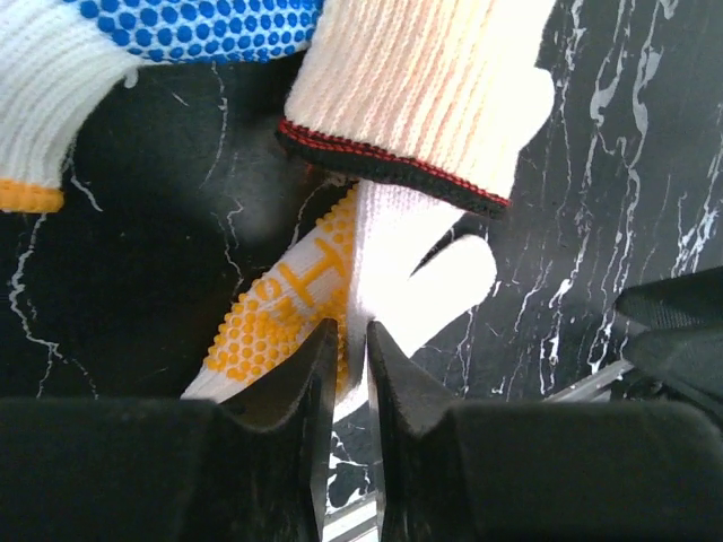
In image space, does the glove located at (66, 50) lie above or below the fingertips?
In the image, the glove located at (66, 50) is above the fingertips.
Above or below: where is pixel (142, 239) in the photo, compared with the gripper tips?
In the photo, pixel (142, 239) is above the gripper tips.
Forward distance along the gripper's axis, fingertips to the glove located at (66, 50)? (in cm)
Around 1 centimeter forward.
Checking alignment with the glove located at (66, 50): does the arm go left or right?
Left!
